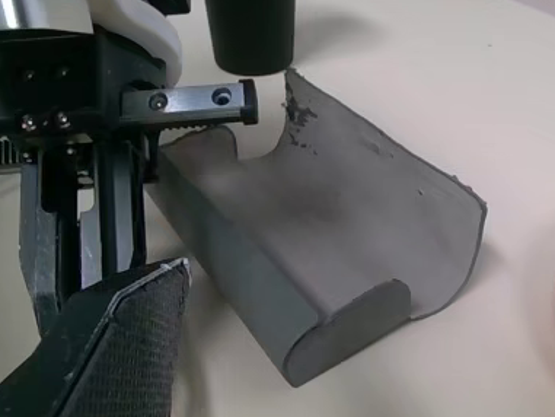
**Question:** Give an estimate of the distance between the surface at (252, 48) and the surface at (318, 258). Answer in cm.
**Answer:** 21.4 centimetres

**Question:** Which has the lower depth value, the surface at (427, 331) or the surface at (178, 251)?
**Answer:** The surface at (427, 331)

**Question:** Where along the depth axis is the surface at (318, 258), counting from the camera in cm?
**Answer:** 26.2 centimetres

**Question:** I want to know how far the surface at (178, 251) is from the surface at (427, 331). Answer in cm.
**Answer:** 11.8 centimetres

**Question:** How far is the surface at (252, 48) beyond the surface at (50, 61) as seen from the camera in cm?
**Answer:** 24.9 centimetres

